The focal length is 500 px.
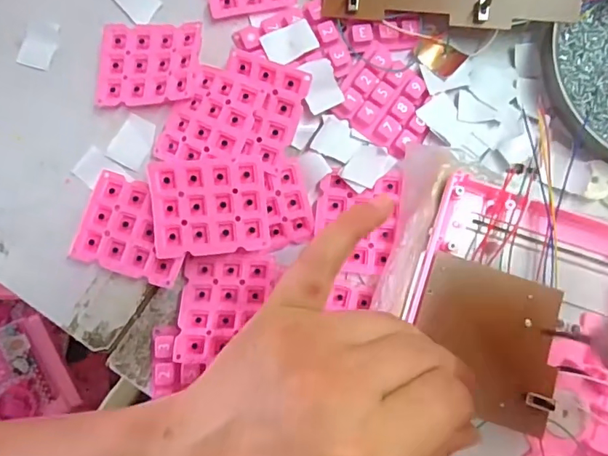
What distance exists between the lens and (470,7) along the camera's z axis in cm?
27.3

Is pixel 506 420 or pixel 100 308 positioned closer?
pixel 506 420

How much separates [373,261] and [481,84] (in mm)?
127

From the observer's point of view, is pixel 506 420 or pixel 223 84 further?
pixel 223 84

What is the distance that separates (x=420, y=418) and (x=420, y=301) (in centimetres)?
9.1

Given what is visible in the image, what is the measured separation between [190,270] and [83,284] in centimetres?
5.9

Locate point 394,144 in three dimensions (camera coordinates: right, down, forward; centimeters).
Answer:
(5.4, -5.0, 29.3)

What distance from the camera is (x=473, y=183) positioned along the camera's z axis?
0.855 feet

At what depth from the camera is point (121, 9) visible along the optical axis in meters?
0.29

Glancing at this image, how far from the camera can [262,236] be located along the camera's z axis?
10.67 inches

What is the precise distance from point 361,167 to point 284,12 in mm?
104

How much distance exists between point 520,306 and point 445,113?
0.382ft

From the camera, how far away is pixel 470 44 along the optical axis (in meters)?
0.30

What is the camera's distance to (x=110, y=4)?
0.967 feet

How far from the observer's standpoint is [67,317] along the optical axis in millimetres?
279

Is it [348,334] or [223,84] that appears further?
[223,84]

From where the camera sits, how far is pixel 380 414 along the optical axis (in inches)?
6.26

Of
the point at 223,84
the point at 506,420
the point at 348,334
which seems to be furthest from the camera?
the point at 223,84

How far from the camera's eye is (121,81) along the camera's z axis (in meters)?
0.28

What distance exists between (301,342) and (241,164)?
0.403 feet

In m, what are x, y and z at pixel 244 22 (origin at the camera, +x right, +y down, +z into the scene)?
(-0.036, -0.123, 0.291)

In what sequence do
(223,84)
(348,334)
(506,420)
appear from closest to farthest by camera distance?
(348,334) < (506,420) < (223,84)

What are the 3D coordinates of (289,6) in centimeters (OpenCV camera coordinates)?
(-0.9, -13.2, 28.9)
